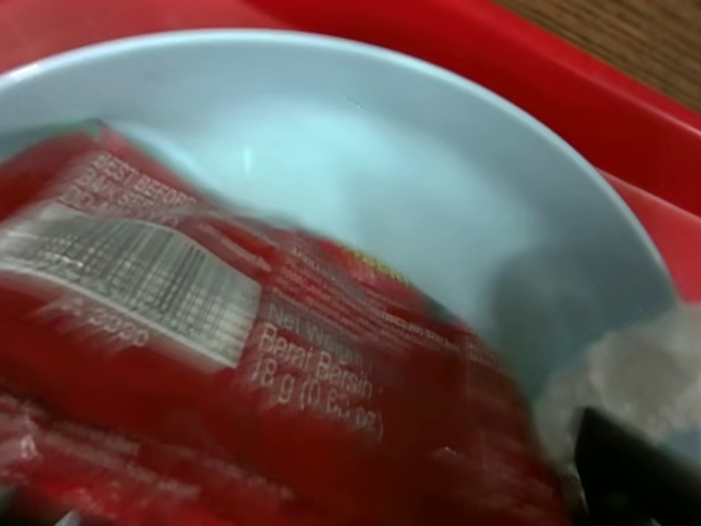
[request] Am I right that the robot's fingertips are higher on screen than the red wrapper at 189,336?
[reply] no
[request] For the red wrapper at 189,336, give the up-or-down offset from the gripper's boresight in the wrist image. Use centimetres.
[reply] up by 3.2 cm
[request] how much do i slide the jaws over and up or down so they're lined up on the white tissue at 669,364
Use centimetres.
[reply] right by 5.7 cm, up by 1.8 cm
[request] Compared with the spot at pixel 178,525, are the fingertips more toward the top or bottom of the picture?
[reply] top
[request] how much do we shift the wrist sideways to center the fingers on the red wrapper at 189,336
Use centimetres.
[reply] left by 2.5 cm
